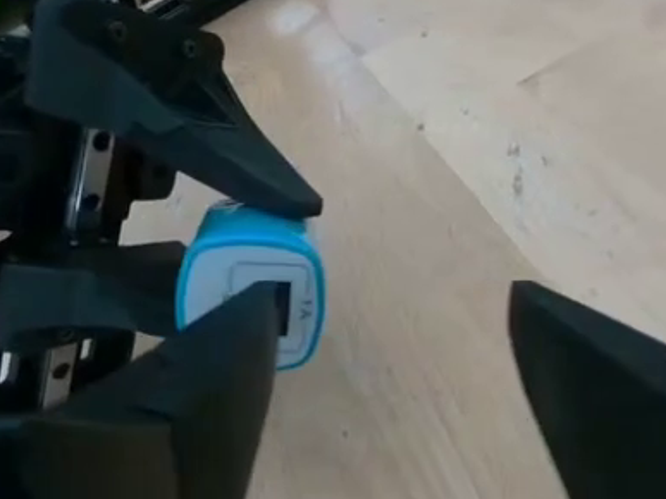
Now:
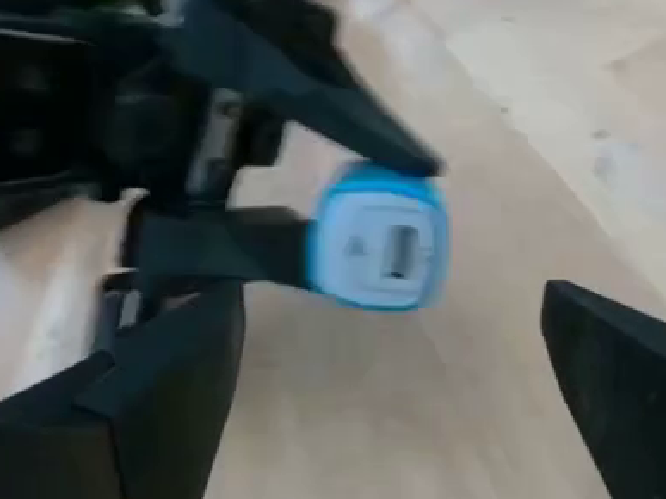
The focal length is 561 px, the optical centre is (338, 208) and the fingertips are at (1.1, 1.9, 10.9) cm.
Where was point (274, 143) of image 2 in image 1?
[167, 174]
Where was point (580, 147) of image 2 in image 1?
[494, 164]
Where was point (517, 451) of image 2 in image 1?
[436, 484]
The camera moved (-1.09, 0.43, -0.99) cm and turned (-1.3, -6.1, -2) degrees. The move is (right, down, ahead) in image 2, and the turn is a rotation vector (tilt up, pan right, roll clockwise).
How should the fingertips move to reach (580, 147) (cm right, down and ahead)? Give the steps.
Match in image 1: (494, 164)
Lens distortion: small, but there's too little parallax to triangulate reliably
Depth ≈ 22.0 cm
Right of the camera = (x − centre x) × depth ÷ focal length = (580 − 338) × 22.0 ÷ 561 = 9.5 cm
Down from the camera = (y − centre y) × depth ÷ focal length = (147 − 208) × 22.0 ÷ 561 = -2.4 cm
Offset = (right, down, depth) − fingertips = (9.5, -2.4, 22.0) − (1.1, 1.9, 10.9) = (8.4, -4.3, 11.1) cm
If I closed now, would that point be between the fingertips? no
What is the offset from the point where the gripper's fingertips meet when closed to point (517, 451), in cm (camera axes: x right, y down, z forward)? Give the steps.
Match in image 1: (436, 484)
Lens distortion: small
Corrected for the turn = (436, 484) rotated by (1.3, 6.1, 2) degrees = (488, 479)
Parallax in x = 488 − 517 = -29 px
Pixels from centre = 488 − 338 = 150 px
Depth = (focal length × move right − pixels from centre × move ahead) ÷ parallax = (561 × (-1.09) − 150 × (-0.99)) ÷ (-29) = (-611.49 − (-148.5)) ÷ (-29) = -462.99 ÷ (-29) = 16.0 cm
Right of the camera = (x − centre x) × depth ÷ focal length = (517 − 338) × 16.0 ÷ 561 = 5.1 cm
Down from the camera = (y − centre y) × depth ÷ focal length = (451 − 208) × 16.0 ÷ 561 = 6.9 cm
Offset = (right, down, depth) − fingertips = (5.1, 6.9, 16.0) − (1.1, 1.9, 10.9) = (4.0, 5.0, 5.1) cm
If I closed now, would that point be between the fingertips? no
